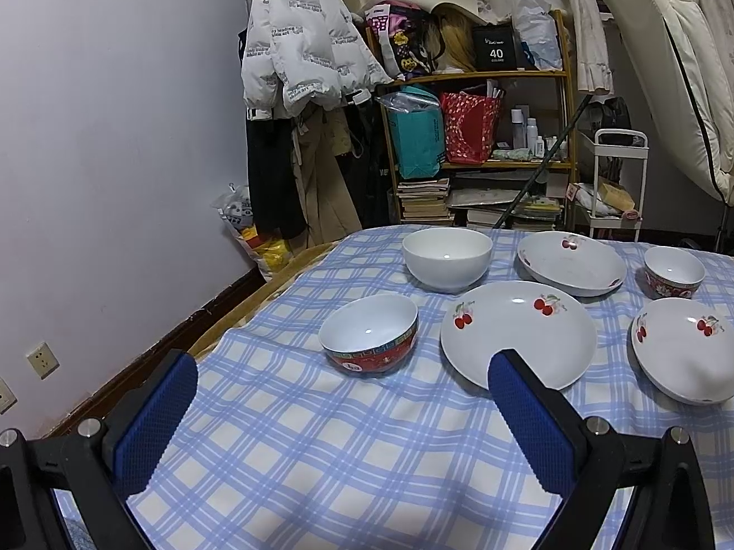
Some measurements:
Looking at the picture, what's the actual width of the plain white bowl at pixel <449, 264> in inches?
Approximately 4.8 inches.

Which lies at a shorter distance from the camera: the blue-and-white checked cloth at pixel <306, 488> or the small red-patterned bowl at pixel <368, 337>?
The blue-and-white checked cloth.

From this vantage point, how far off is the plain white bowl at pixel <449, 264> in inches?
Approximately 17.2 inches.

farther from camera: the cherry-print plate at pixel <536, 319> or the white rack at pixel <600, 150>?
The white rack.

